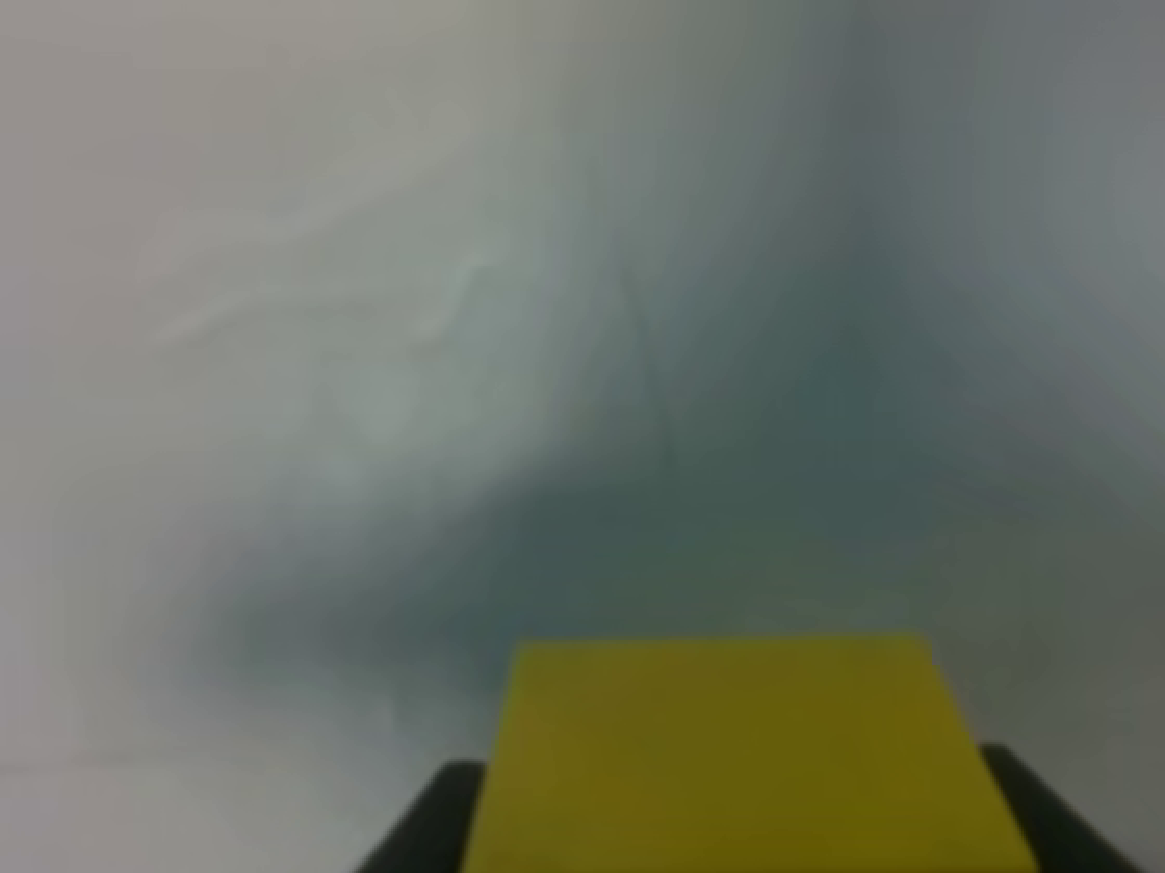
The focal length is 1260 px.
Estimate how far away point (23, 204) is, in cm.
16.2
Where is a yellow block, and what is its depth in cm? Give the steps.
Location: (718, 819)
Edges: (477, 816), (1010, 816)
Span in the image = 1010 − 477 = 533 px
Physical span ≈ 4.2 cm
Distance from the camera = focal length × physical span / span in the image = 1260 × 4.2 / 533 = 9.9 cm
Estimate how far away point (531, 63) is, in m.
0.159
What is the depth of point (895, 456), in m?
0.166
